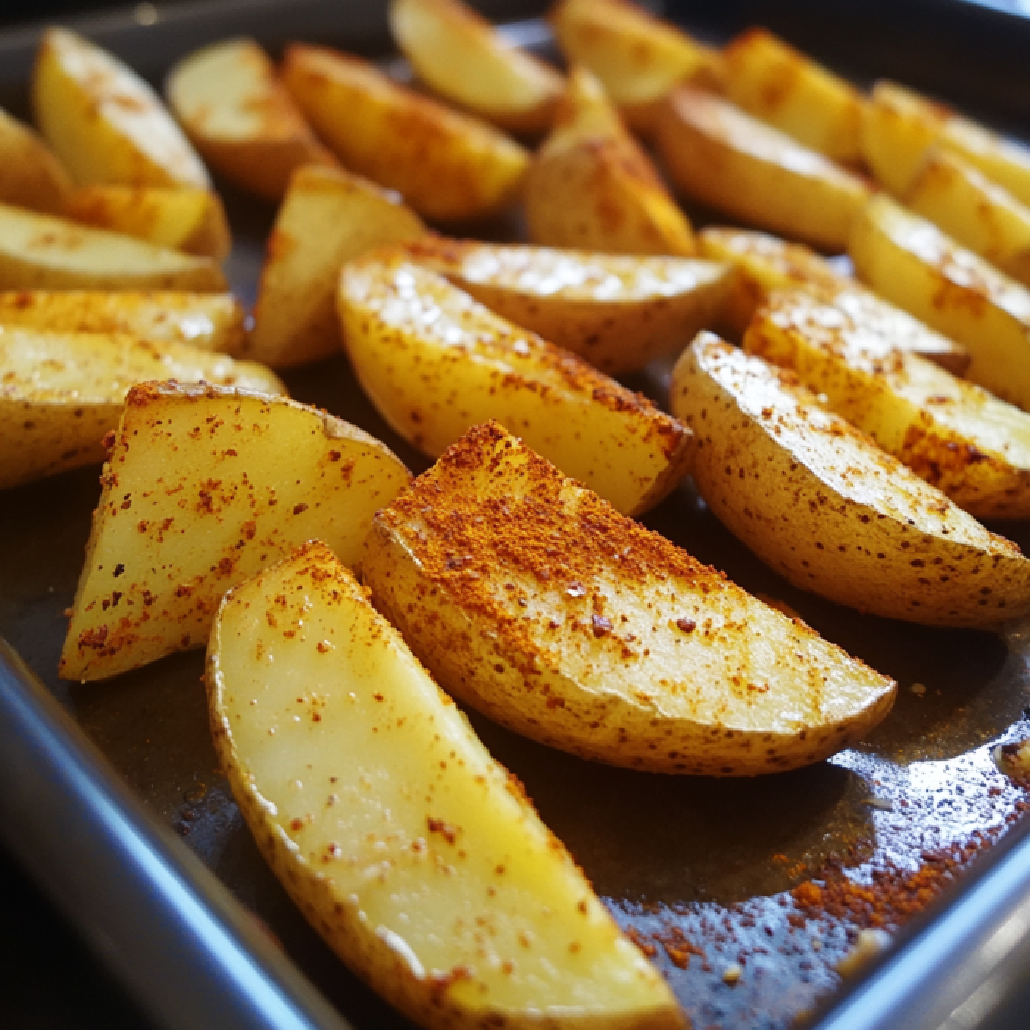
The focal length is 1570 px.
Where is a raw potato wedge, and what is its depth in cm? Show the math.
Location: (601, 626)
Opposite edges: (375, 520), (852, 740)
Apparent size = √((852 - 375)² + (740 - 520)²) = 525 px
Actual size ≈ 7.5 cm
Distance = focal length × actual size / apparent size = 1570 × 7.5 / 525 = 22.4 cm
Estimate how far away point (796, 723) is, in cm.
21.8
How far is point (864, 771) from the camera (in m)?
0.237
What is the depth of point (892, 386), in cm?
27.9
